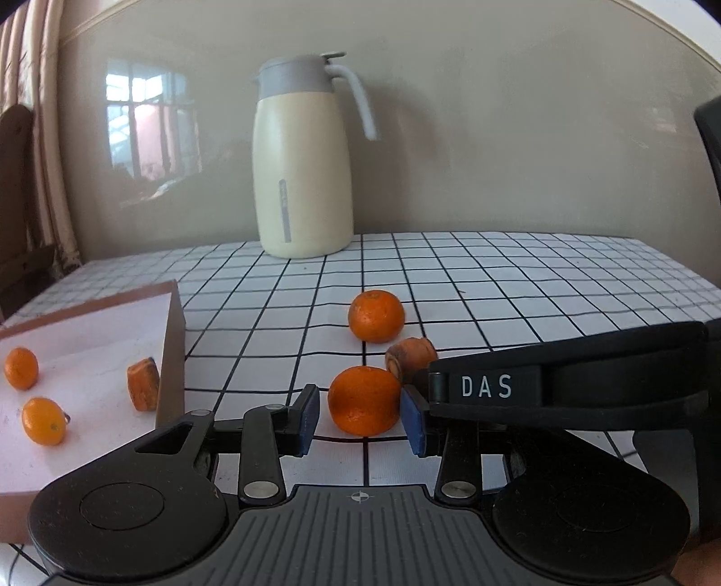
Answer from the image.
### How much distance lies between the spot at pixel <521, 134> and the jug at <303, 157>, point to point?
Close to 37 cm.

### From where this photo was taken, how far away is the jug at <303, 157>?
It's about 37 cm away.

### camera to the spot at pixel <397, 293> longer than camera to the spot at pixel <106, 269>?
no

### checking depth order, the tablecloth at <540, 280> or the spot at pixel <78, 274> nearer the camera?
The tablecloth at <540, 280> is in front.

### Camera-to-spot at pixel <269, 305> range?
That's 32 cm.

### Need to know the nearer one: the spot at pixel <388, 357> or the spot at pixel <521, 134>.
The nearer one is the spot at pixel <388, 357>.

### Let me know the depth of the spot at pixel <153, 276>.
Its depth is about 41 cm.

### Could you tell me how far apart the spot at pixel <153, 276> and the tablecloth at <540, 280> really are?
Best guess: 50 cm.

